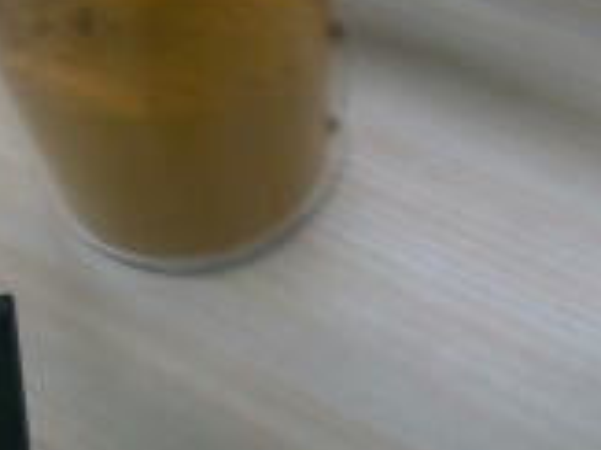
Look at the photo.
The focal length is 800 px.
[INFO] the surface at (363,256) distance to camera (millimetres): 212
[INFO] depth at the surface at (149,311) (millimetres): 203
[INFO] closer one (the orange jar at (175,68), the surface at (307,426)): orange jar at (175,68)
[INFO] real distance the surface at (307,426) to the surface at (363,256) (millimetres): 49
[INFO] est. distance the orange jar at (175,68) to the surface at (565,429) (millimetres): 121
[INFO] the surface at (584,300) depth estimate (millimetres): 203
